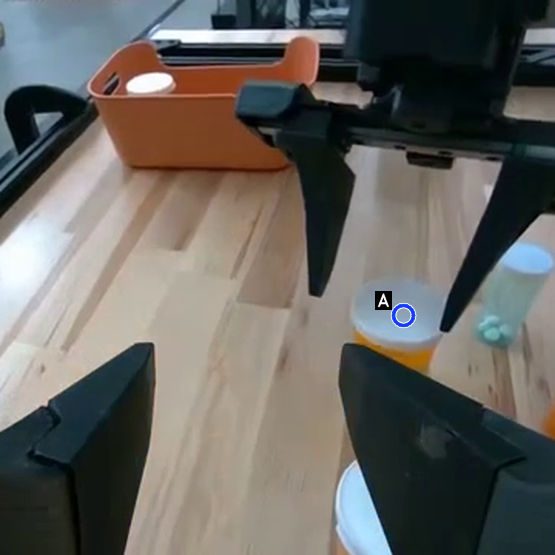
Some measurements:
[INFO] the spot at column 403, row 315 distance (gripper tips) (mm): 152
